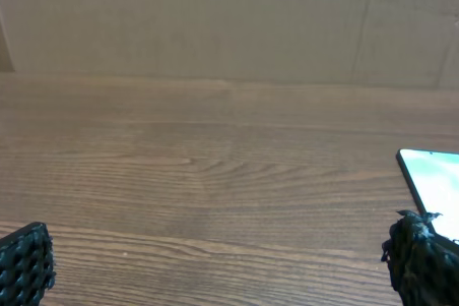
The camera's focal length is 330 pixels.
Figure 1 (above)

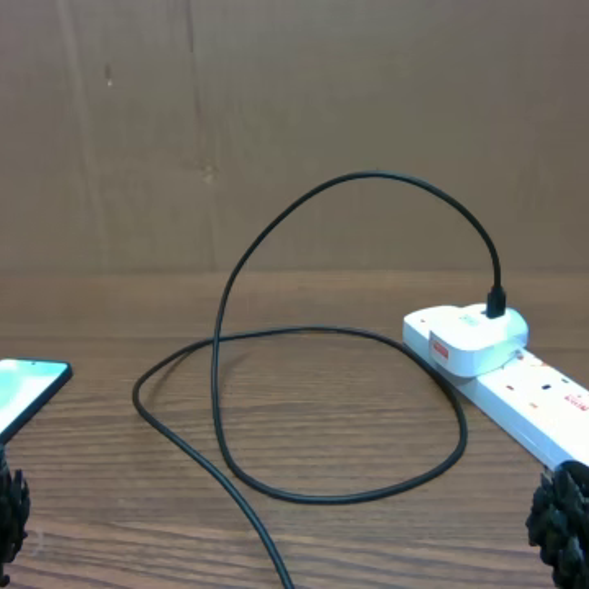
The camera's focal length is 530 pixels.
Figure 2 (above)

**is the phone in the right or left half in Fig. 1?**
right

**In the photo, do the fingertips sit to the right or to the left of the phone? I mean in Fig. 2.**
right

